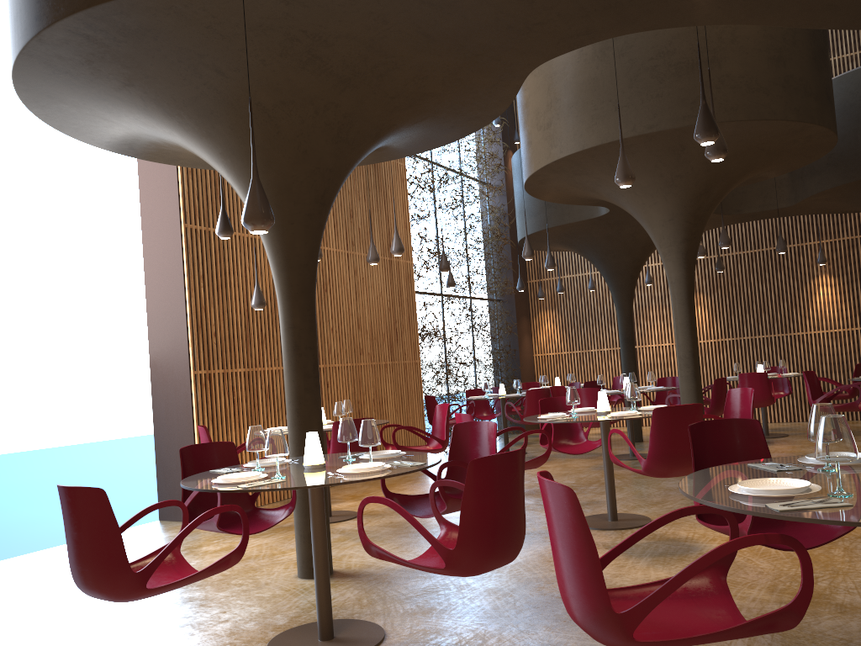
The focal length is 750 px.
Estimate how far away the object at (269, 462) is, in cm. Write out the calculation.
Endpoints: (243, 465), (289, 459)
True span ≈ 32.5 cm
Apparent span = √((289 − 243)² + (465 − 459)²) = 46 px
Distance from the camera = focal length × true span / apparent span = 750 × 32.5 / 46 = 529.9 cm
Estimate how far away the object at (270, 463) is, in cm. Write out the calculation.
Endpoints: (242, 465), (290, 459)
True span ≈ 34.1 cm
Apparent span = √((290 − 242)² + (465 − 459)²) = 48 px
Distance from the camera = focal length × true span / apparent span = 750 × 34.1 / 48 = 532.8 cm
